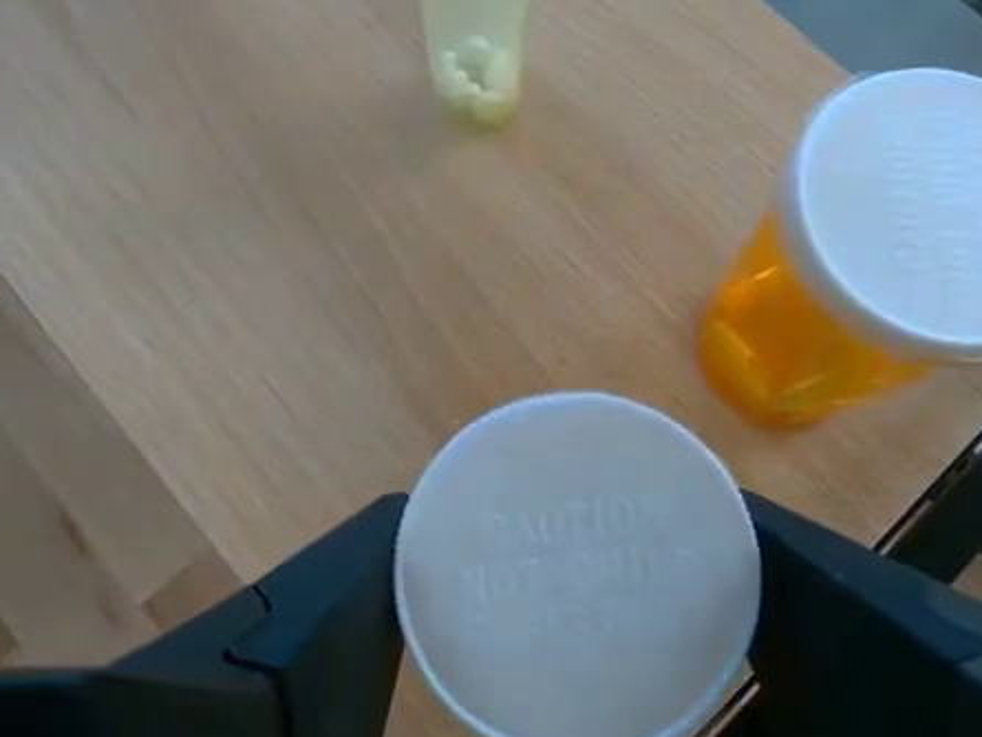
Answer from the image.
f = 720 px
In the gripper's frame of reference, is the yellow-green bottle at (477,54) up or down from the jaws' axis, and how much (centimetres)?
up by 7
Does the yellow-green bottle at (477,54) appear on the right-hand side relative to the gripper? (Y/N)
N.
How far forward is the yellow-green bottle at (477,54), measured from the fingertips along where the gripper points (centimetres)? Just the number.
9
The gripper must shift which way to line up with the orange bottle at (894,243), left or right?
right
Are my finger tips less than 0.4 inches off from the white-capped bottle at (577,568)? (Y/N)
N.
